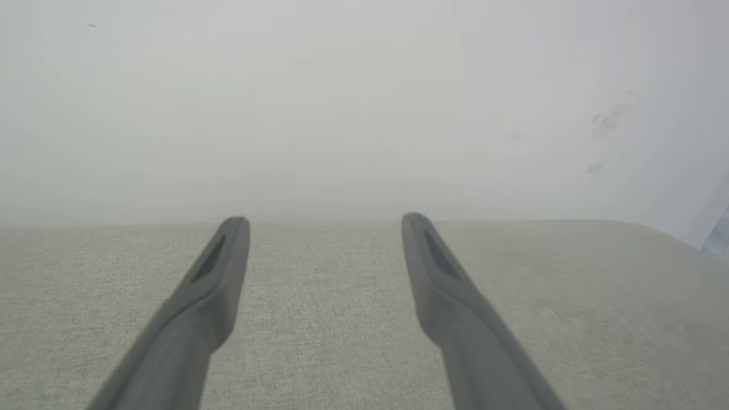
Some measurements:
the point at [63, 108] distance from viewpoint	45.7 cm
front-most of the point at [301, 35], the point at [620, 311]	The point at [620, 311]
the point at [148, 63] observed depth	46.4 cm
